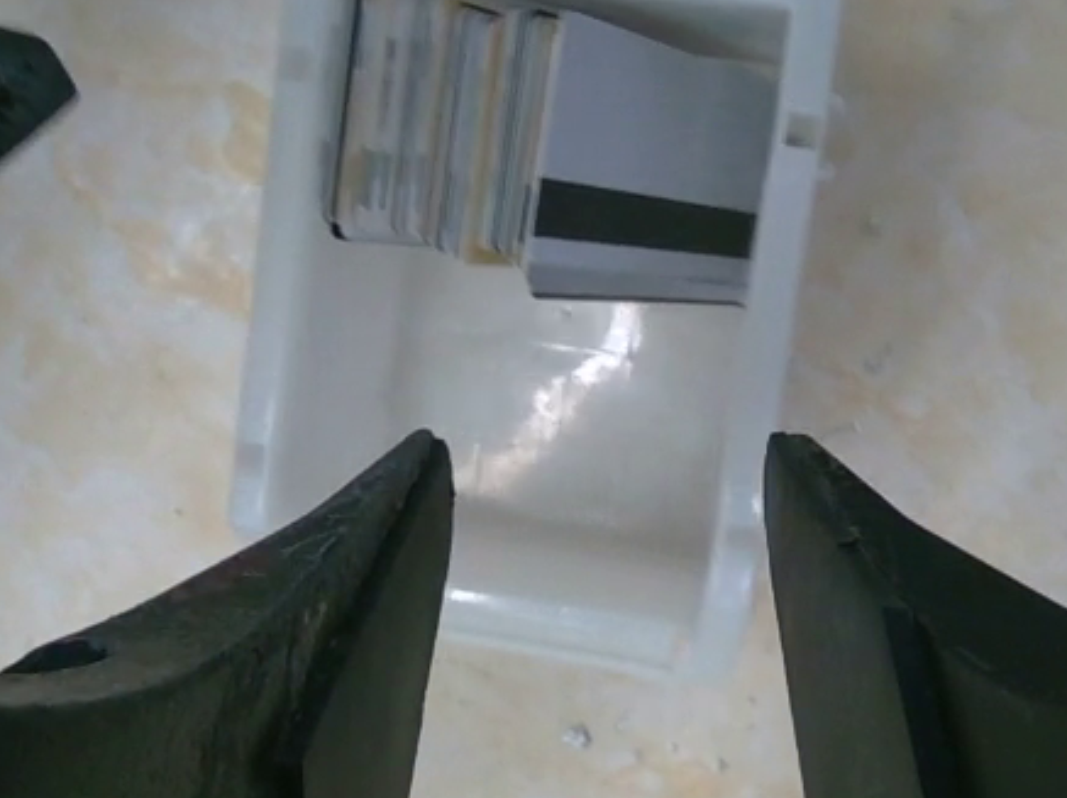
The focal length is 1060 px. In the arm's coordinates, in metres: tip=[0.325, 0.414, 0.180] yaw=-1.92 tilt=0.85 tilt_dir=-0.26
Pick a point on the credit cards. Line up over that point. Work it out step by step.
Credit cards: at (545, 152)
Going straight down, the gripper lands at: (671, 361)
Error right in the image: about -0.023 m
Error up in the image: about 0.050 m
Image right, in the arm's axes = (cos(yaw), sin(yaw)) = (cos(-1.92), sin(-1.92)) = (-0.342, -0.940)
Image up, in the arm's axes = (-sin(yaw), cos(yaw)) = (0.940, -0.342)
Move = error right * image right + error up * image up = -0.023 * (-0.342, -0.940) + 0.050 * (0.940, -0.342) = (0.055, 0.005) m
Target = tip + move = (0.325, 0.414) + (0.055, 0.005) = (0.380, 0.419) m
Distance to move = sqrt(0.055^2 + 0.005^2) = 0.055 m
Already lined up (within 0.02 m)? 0.055 >= 0.02, so no
